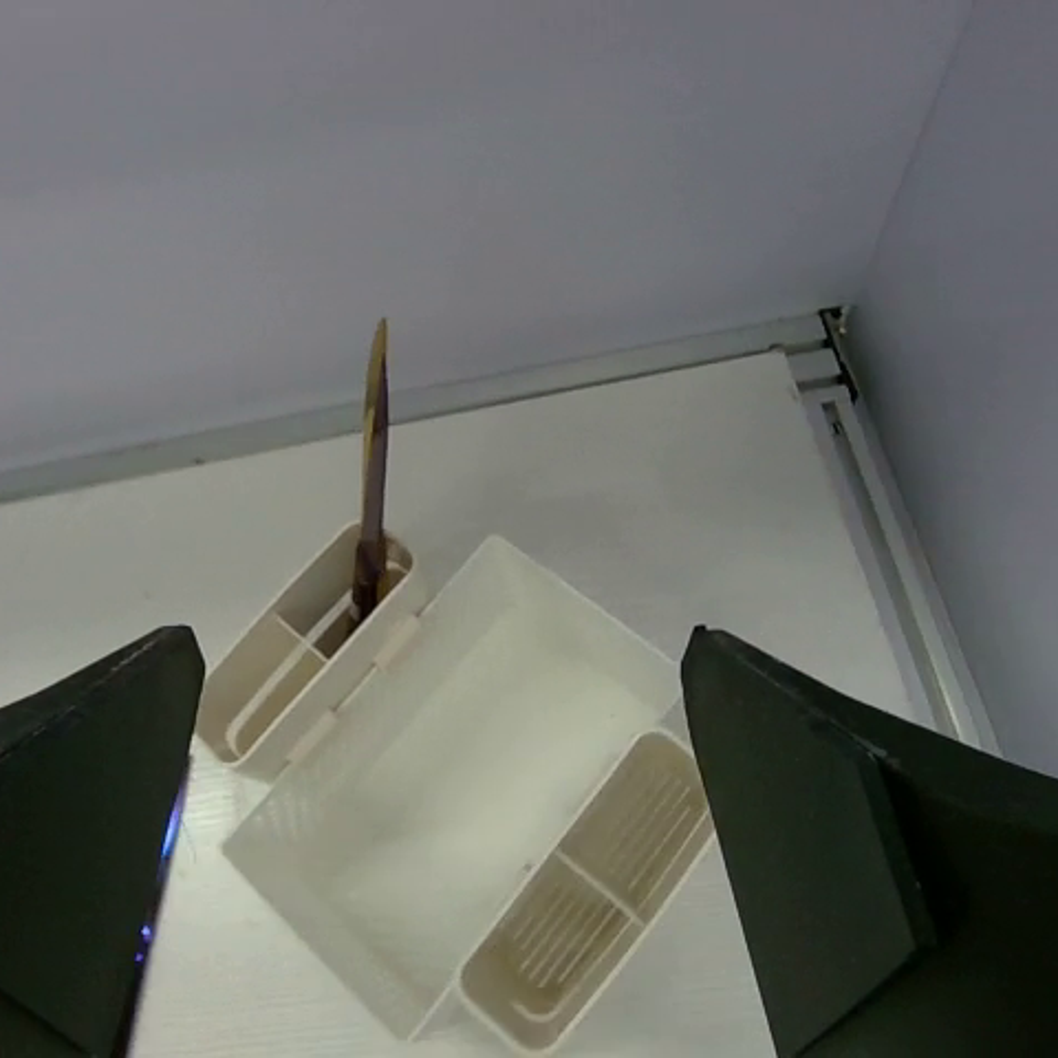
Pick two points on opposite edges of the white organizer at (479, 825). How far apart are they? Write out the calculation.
Physical span ≈ 21.0 cm
Edges: (255, 622), (642, 935)
Apparent span = √((642 - 255)² + (935 - 622)²) = 498 px
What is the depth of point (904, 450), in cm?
53.5
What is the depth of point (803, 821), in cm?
9.7
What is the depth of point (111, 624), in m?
0.563
